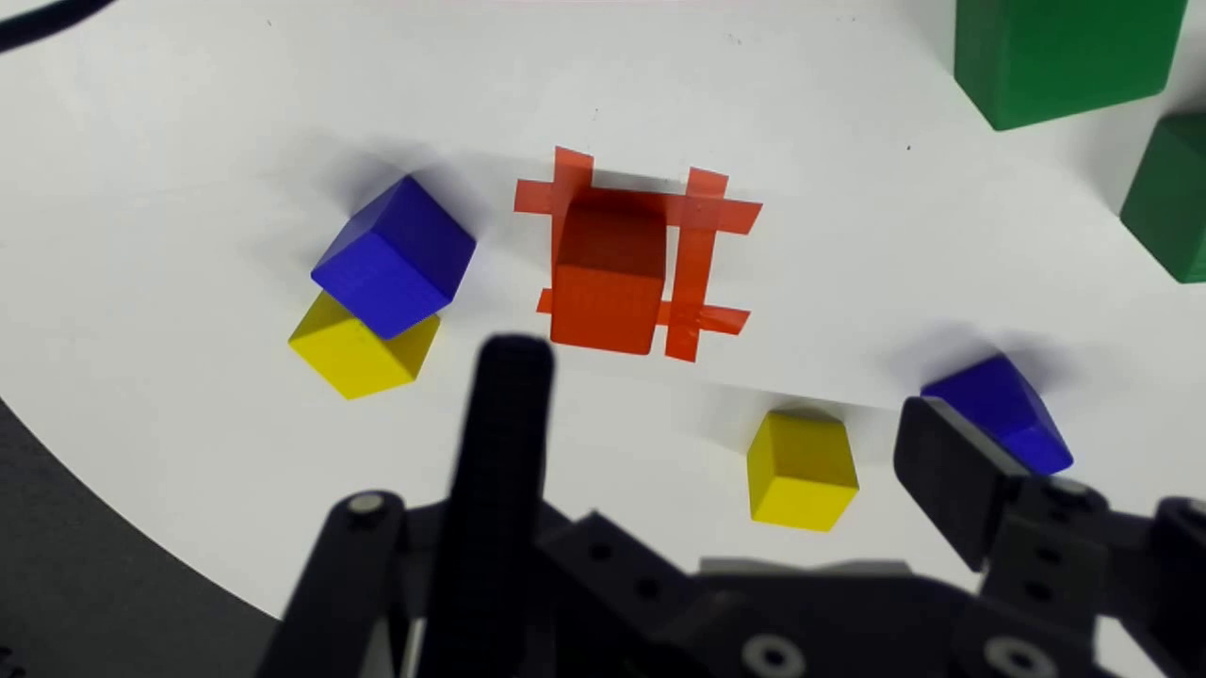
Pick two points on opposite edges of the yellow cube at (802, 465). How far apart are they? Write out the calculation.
Real size ≈ 7.1 cm
Opposite edges: (802, 411), (802, 528)
Size in the image = 528 − 411 = 117 px
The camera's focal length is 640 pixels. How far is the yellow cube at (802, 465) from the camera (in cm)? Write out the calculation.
Distance = focal length × real size ÷ size in the image = 640 × 7.1 ÷ 117 = 38.8 cm
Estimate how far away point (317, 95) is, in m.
0.29
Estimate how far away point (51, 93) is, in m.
0.31
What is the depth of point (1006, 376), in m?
0.34
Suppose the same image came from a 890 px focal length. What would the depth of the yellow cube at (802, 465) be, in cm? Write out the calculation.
Distance = focal length × real size ÷ size in the image = 890 × 7.1 ÷ 117 = 54.0 cm
